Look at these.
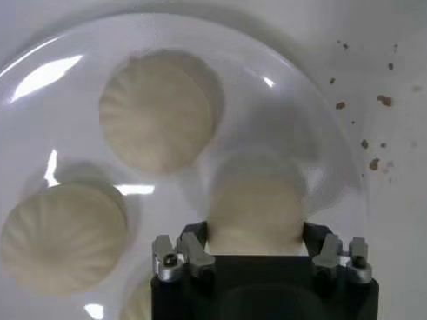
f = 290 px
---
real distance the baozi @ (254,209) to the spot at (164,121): 95 millimetres
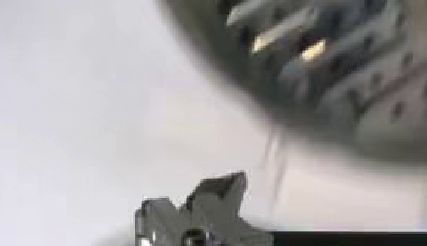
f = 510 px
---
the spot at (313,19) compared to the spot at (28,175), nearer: the spot at (313,19)
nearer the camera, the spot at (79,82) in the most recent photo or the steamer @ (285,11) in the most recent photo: the steamer @ (285,11) in the most recent photo
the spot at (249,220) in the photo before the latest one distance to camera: 222 millimetres
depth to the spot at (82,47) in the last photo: 475 millimetres
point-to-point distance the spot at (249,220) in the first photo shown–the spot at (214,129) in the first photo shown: 77 millimetres
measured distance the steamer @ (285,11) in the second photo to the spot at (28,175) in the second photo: 286 millimetres
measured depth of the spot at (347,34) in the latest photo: 310 millimetres
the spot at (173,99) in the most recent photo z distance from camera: 469 millimetres
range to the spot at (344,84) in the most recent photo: 311 millimetres
